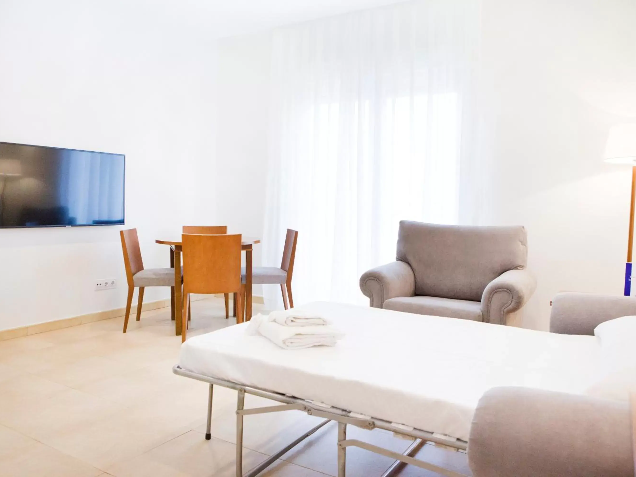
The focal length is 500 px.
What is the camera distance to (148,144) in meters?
4.97

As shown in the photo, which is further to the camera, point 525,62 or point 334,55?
point 334,55

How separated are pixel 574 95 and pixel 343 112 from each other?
201cm

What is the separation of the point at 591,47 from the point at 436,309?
239cm

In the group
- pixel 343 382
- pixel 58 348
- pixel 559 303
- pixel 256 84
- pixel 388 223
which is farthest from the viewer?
pixel 256 84

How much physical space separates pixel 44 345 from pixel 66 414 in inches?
55.8

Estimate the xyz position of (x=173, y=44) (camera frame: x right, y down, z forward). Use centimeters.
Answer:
(-150, -201, 519)

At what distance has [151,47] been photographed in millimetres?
4957

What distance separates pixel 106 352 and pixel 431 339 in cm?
259

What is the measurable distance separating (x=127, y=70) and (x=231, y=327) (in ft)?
11.3

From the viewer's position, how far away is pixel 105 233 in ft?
15.1

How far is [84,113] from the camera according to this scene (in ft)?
14.3

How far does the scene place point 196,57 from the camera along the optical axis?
5.47 metres

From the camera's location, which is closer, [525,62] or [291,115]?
[525,62]

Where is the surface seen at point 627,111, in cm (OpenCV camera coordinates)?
(228, -94, 360)

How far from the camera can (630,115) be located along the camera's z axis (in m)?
3.59

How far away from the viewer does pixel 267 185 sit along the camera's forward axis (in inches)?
208

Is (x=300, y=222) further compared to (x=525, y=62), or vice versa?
(x=300, y=222)

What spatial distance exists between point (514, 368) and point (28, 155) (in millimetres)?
3814

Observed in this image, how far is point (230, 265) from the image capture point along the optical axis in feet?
12.9

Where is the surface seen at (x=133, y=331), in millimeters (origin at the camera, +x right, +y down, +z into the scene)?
(-1562, 786, 4266)

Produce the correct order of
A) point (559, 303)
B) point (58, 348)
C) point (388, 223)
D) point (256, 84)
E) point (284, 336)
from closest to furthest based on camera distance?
point (284, 336)
point (559, 303)
point (58, 348)
point (388, 223)
point (256, 84)

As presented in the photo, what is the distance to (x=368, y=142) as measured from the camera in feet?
15.4
